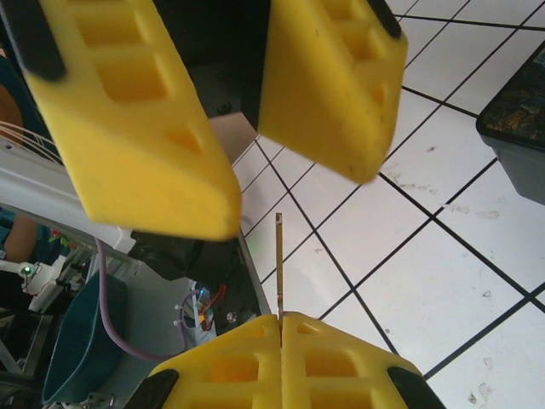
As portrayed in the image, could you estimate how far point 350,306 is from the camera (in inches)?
12.61

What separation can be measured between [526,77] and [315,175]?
27.4 centimetres

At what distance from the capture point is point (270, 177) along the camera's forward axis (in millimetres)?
543

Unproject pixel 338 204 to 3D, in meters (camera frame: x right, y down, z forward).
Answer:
(0.079, -0.004, 0.401)

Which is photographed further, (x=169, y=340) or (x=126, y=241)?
(x=169, y=340)

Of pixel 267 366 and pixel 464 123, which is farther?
pixel 464 123

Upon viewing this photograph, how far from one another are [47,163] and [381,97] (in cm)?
39.1

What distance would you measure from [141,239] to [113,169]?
1.133 feet

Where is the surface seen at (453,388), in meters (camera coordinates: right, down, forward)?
(0.125, 0.124, 0.230)

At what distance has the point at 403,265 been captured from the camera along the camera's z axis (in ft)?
0.992

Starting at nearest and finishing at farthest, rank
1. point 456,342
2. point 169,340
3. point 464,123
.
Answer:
point 456,342 → point 464,123 → point 169,340

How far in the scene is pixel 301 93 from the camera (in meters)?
0.095

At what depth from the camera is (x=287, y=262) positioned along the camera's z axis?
0.415m

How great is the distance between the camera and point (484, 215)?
27.2 centimetres

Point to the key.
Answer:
(278, 264)

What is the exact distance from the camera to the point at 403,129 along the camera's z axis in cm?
38.6

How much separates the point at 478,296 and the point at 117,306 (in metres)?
0.631

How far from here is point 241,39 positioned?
0.119 meters
